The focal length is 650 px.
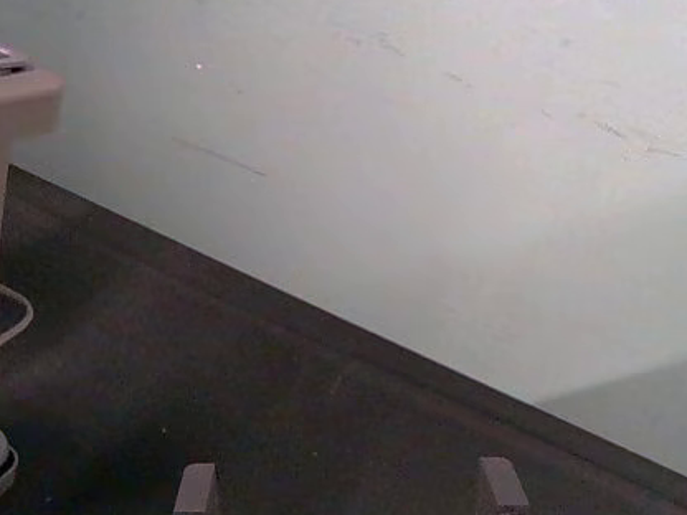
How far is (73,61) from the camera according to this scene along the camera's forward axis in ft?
2.413

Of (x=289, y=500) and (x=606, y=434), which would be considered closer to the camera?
(x=289, y=500)

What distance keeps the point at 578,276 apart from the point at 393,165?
0.223 meters

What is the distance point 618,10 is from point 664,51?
0.056 metres

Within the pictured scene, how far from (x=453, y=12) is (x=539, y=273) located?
28.0 centimetres

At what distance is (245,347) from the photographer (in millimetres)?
370

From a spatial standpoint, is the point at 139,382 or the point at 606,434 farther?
the point at 606,434

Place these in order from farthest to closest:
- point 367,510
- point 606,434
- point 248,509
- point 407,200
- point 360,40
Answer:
point 606,434 > point 407,200 > point 360,40 > point 367,510 > point 248,509

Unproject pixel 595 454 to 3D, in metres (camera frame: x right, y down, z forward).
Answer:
(0.149, 0.117, 0.396)

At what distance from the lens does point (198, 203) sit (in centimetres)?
76.3

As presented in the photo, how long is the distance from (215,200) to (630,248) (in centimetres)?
45.0

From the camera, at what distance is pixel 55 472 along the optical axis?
10.07 inches

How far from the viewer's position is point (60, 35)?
28.66 inches

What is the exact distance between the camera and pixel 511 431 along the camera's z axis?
38.8 cm

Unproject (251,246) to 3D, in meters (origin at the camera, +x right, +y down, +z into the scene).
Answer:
(-0.109, -0.013, 0.768)

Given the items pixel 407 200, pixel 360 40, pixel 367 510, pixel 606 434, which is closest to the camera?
pixel 367 510

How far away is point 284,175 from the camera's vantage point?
72.5cm

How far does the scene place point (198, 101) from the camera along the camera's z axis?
2.348 ft

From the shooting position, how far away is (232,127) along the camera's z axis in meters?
0.718

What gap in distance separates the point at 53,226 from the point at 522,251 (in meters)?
0.469

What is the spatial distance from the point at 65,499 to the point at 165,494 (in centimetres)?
4.0

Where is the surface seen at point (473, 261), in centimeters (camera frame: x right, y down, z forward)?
(13.8, 0.4, 70.8)

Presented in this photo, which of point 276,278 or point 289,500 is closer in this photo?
point 289,500
